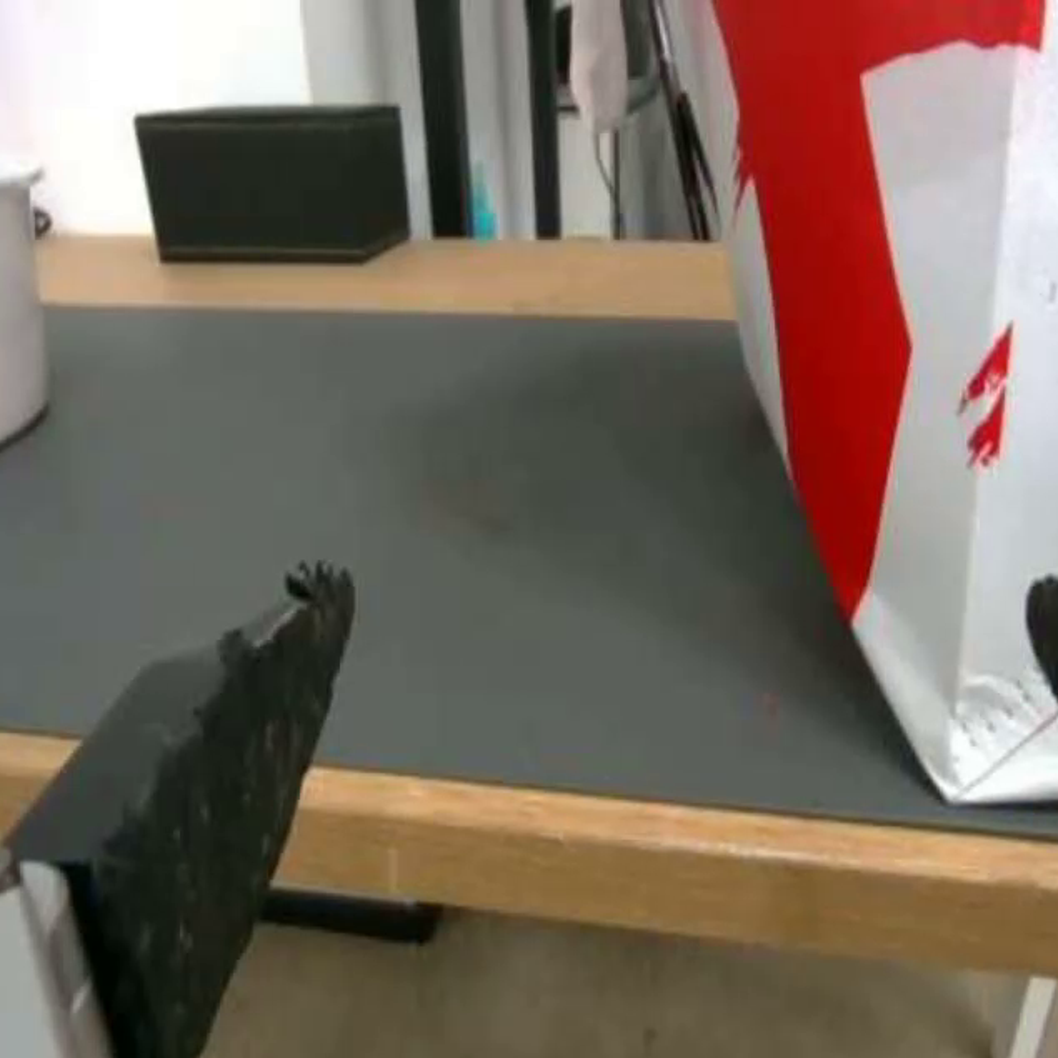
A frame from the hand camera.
- Compute the real length of the black tissue box.
A: 0.227 m
B: 0.500 m
- A
